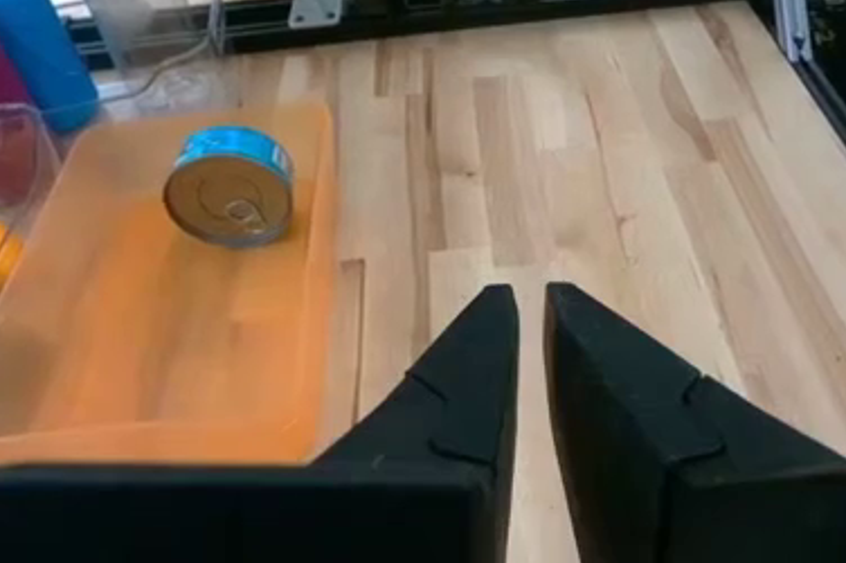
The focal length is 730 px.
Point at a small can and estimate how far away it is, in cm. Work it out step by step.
Pixel: (230, 179)
Edges: (165, 186), (291, 186)
Apparent span = 291 − 165 = 126 px
Actual span ≈ 8.2 cm
Depth = focal length × actual span / apparent span = 730 × 8.2 / 126 = 47.5 cm
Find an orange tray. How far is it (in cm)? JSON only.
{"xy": [147, 359], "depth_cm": 45.9}
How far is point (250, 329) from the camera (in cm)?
46.9
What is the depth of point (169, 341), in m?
0.47
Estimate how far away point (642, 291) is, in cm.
46.5
